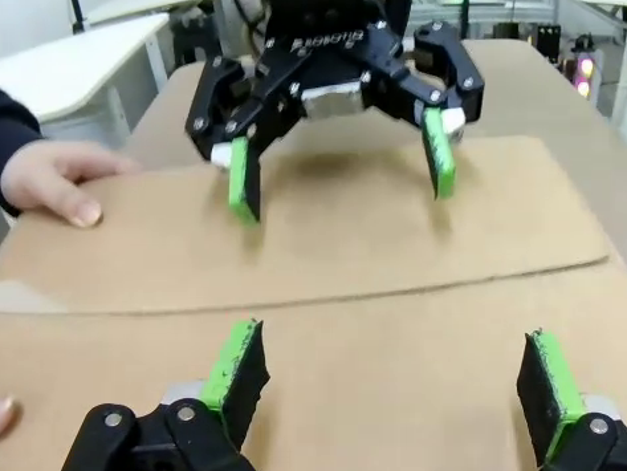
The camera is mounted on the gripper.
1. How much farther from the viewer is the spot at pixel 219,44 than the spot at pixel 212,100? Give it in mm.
by 2214 mm
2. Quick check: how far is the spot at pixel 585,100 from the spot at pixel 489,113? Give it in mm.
I get 144 mm.
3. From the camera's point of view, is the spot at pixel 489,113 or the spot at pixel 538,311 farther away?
That would be the spot at pixel 489,113.
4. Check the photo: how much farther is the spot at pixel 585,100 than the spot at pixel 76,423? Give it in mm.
Around 358 mm, I think.
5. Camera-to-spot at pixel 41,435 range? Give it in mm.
It's 162 mm away.
